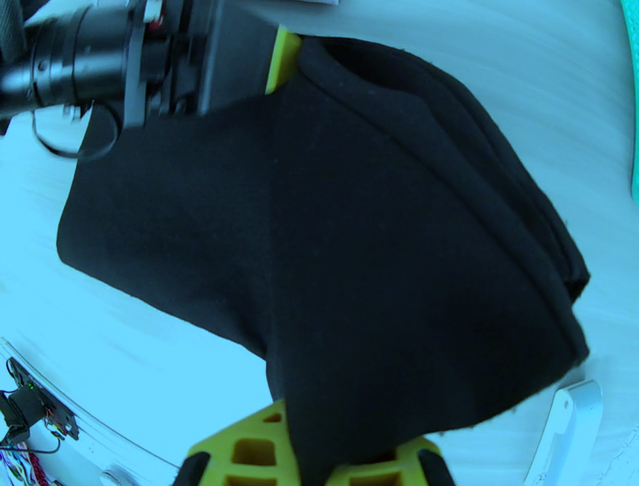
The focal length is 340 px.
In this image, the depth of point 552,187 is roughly 189 millimetres.
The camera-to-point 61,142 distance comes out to 254 millimetres.
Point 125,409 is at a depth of 305 millimetres.
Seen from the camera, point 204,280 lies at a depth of 240 millimetres.
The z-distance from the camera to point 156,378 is 282 millimetres.
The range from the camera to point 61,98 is 115 millimetres.
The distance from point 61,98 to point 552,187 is 306 millimetres.
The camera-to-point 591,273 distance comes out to 192 millimetres.
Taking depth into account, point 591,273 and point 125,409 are 482 millimetres apart.
